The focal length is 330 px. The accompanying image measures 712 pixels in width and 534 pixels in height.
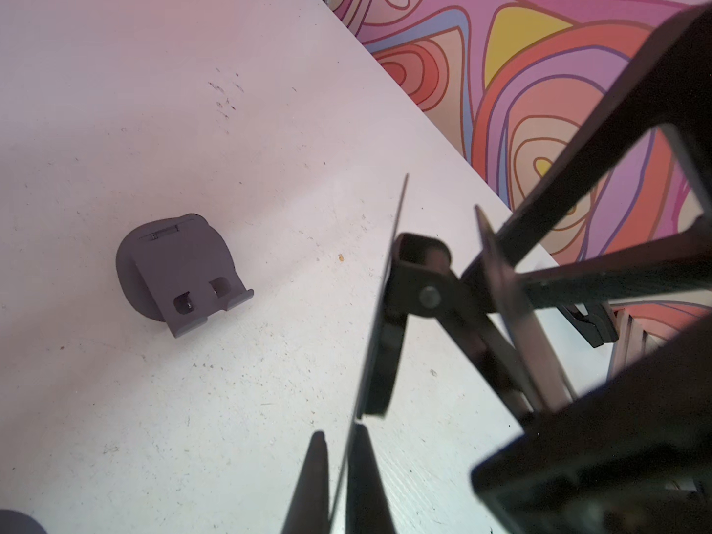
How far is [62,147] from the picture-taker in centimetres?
24.0

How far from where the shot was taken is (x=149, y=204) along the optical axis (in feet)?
0.838

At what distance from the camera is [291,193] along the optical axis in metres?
0.334

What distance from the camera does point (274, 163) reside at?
0.342 m

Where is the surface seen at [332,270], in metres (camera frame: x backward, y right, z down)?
(-0.317, -0.025, 0.003)

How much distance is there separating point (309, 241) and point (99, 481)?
22.5 cm

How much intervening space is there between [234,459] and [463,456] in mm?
197

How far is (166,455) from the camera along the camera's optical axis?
0.632 ft

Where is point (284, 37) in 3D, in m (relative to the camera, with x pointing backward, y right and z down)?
(-0.451, -0.103, -0.301)

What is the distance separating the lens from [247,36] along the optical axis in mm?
415

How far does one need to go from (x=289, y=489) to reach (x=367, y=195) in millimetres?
285

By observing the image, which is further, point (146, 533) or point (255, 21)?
point (255, 21)

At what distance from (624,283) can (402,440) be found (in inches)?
8.52

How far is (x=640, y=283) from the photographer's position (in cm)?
10.7

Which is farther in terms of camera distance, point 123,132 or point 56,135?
point 123,132

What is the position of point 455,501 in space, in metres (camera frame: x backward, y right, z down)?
(-0.276, 0.079, 0.178)

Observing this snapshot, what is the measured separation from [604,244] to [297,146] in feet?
1.563

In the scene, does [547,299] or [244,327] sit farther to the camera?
[244,327]

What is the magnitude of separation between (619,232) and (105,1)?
0.710 meters

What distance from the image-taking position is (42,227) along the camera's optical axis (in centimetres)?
21.0

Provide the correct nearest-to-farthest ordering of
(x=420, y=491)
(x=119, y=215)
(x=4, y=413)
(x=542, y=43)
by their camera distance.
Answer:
(x=4, y=413) < (x=119, y=215) < (x=420, y=491) < (x=542, y=43)

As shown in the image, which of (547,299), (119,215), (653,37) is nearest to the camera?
(653,37)

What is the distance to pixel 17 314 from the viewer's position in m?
0.183
